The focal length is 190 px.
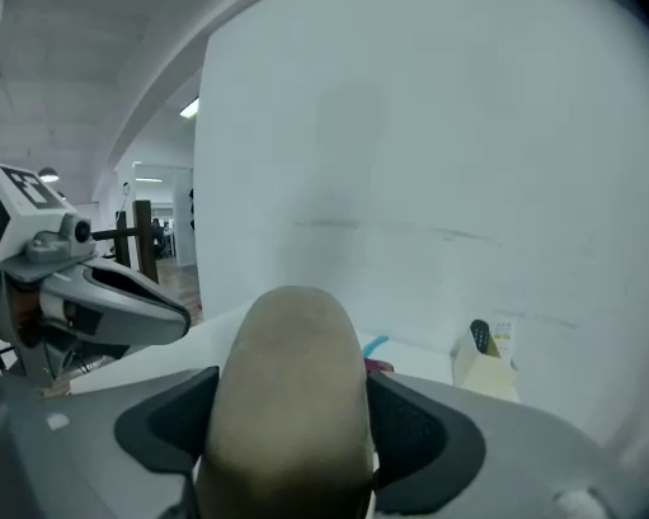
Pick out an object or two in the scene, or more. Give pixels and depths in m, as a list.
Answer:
- case (290,432): 0.050 m

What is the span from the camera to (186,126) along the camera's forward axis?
117.85 inches

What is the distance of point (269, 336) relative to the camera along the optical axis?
7.6 cm

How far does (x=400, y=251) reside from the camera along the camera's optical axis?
44.4 centimetres

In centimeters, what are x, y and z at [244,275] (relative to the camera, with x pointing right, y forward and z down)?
(-29.4, 66.7, 5.8)

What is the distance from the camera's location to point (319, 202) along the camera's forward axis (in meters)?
0.51

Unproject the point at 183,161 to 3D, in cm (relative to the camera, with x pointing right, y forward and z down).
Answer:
(-285.7, 322.5, -216.7)

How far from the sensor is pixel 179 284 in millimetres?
2674

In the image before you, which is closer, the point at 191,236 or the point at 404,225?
the point at 404,225

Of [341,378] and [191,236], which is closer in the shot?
[341,378]

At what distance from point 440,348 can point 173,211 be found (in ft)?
16.10

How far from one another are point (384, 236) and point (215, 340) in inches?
18.60

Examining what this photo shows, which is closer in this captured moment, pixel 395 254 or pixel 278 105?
pixel 395 254

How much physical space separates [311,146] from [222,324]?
546mm

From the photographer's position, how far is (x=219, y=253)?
28.25 inches

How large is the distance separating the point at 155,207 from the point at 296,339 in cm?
512.3

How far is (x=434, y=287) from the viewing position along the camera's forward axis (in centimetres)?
41.9

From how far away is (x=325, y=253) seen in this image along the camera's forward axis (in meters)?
0.52
